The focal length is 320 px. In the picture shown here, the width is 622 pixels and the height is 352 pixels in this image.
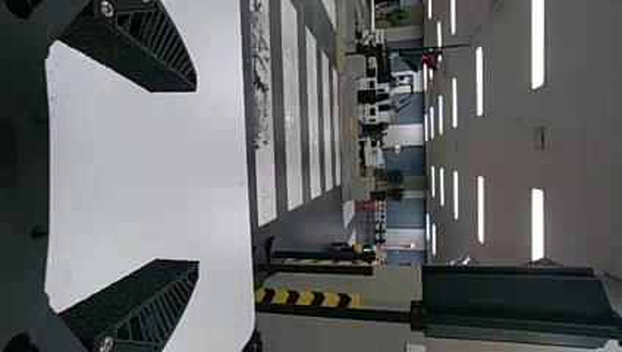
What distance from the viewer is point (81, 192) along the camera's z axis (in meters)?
0.305

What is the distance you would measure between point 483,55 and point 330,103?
289.1 cm

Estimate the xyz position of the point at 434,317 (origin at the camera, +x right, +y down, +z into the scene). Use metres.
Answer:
(0.508, 0.612, 1.354)

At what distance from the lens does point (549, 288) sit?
1.358 metres

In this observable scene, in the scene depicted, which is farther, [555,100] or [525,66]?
[525,66]

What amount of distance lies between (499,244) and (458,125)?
364.5 cm

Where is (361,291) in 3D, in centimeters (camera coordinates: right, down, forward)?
(34.1, 87.2, 237.8)

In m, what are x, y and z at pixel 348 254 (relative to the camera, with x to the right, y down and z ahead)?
(0.266, 0.658, 2.624)

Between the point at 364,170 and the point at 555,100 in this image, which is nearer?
the point at 555,100

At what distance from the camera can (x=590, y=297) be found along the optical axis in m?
1.312

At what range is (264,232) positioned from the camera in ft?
8.651

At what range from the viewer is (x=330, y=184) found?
215.12 inches

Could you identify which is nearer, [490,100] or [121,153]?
[121,153]

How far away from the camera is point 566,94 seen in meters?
3.049

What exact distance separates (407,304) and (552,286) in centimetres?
100.8

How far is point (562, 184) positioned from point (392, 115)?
6982mm

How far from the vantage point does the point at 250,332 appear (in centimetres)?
65.2

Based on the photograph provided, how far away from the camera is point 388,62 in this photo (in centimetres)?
946.5

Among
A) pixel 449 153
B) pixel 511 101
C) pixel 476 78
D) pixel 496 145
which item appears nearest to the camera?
pixel 511 101

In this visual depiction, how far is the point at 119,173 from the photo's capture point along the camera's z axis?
1.143 feet

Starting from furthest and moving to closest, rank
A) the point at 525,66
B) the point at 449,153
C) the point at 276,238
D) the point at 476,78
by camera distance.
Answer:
the point at 449,153 → the point at 476,78 → the point at 525,66 → the point at 276,238

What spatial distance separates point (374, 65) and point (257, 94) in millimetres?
6898

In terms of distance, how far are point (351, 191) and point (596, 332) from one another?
5559 mm
